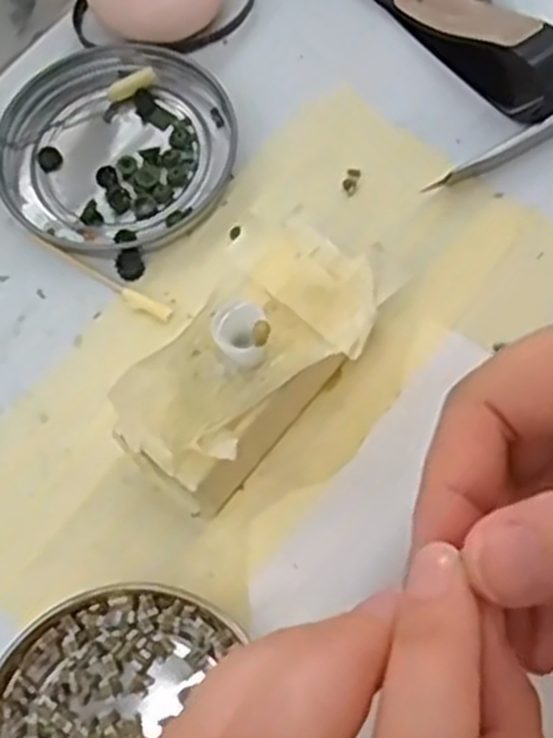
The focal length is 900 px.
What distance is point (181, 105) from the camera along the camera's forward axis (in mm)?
315

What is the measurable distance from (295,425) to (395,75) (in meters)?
0.132

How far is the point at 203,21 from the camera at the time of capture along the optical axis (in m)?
0.317

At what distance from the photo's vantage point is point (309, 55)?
1.048 feet

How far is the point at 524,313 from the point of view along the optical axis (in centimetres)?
27.7

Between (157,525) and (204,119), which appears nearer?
(157,525)

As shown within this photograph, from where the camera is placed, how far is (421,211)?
11.61 inches

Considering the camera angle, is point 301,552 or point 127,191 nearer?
point 301,552

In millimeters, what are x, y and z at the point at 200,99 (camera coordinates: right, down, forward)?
(-26, -94, 315)

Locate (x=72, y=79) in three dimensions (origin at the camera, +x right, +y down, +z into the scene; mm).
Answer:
(-72, -103, 322)

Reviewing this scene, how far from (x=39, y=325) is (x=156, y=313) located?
0.125ft

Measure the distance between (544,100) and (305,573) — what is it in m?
0.172

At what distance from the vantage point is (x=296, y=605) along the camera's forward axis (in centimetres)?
25.5

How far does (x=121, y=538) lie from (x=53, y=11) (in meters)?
0.198

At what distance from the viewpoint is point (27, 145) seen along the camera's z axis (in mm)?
316

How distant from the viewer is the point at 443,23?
1.007ft

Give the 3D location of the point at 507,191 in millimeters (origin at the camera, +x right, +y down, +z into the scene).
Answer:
(76, -59, 292)

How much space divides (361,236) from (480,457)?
124 mm

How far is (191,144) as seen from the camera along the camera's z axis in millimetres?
310

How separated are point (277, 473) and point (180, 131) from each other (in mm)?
126

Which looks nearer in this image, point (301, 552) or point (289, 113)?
point (301, 552)
